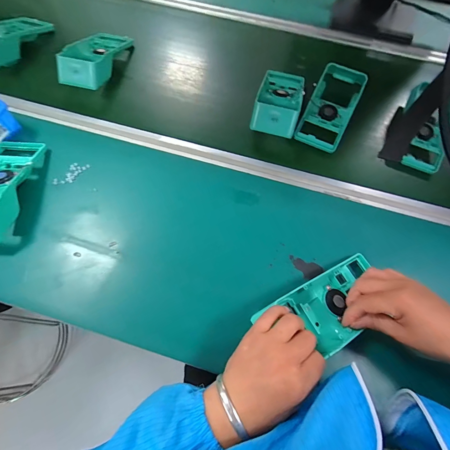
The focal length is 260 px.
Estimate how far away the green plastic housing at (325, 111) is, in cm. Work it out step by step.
Edge pixels: (349, 68), (312, 146)
True size ≈ 16.5 cm
Size in pixels = √((349 − 312)² + (146 − 68)²) = 86 px
Distance = focal length × true size ÷ size in pixels = 260 × 16.5 ÷ 86 = 49.9 cm
